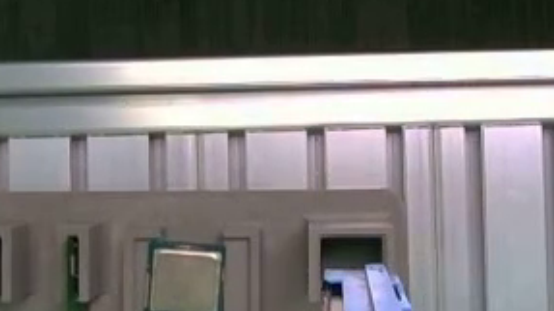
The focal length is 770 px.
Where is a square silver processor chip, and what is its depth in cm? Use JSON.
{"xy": [186, 273], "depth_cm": 36.5}
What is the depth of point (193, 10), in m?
1.198
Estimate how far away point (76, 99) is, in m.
0.382
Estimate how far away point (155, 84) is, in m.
0.380
